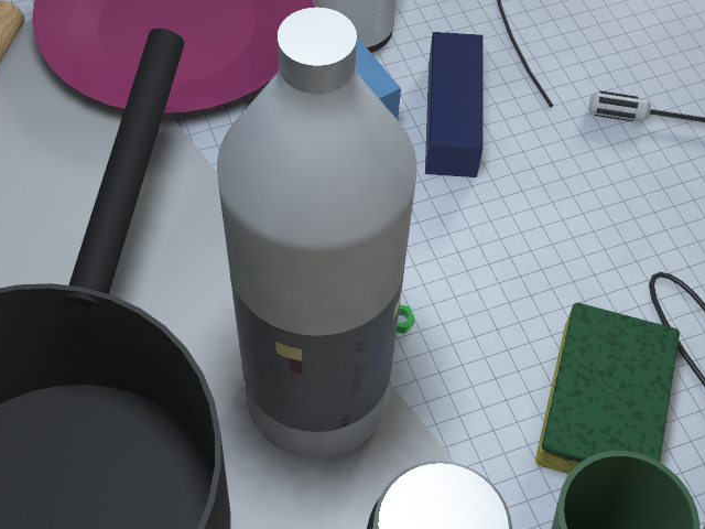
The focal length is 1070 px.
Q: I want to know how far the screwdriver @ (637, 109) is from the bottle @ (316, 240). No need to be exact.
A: approximately 41 centimetres
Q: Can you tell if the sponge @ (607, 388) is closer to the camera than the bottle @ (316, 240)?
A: no
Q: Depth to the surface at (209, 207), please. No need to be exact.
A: approximately 74 centimetres
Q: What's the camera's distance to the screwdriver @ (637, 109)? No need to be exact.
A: approximately 78 centimetres
